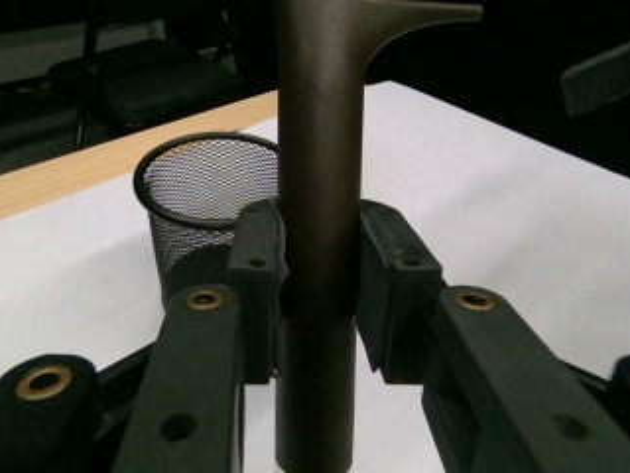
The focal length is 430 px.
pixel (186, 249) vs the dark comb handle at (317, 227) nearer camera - the dark comb handle at (317, 227)
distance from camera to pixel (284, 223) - 93 mm
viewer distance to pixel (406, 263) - 82 mm
